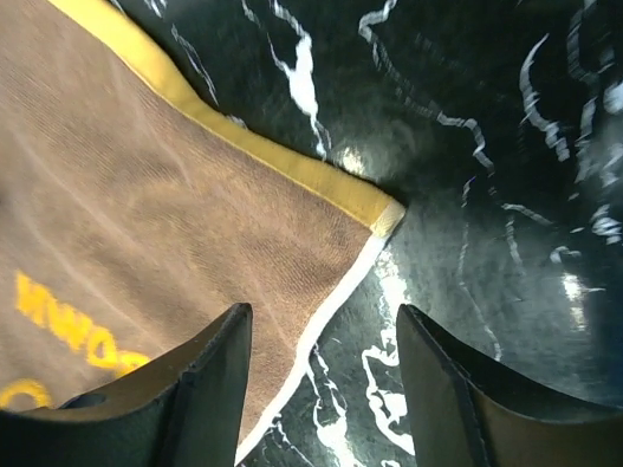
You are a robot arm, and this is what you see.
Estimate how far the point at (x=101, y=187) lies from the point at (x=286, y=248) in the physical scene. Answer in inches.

~4.6 in

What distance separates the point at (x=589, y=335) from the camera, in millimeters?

Around 174 mm.

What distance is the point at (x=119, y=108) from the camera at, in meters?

Roughly 0.230 m.

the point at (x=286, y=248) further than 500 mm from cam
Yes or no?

no

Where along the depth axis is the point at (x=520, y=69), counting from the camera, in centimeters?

It's about 15.4 cm away.

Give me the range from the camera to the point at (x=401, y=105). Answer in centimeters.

About 17.5 cm from the camera.

